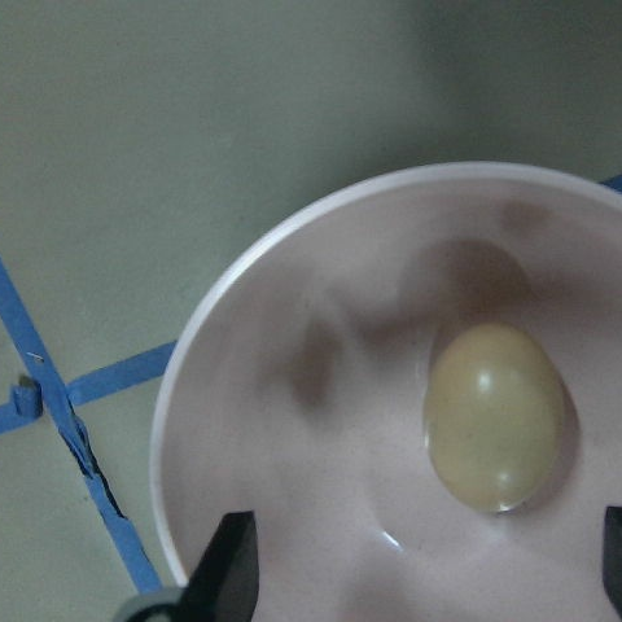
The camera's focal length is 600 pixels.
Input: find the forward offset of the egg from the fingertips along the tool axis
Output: Approx. 0.5 inches.
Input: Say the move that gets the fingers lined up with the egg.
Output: 0.8 inches to the right / 1.1 inches up.
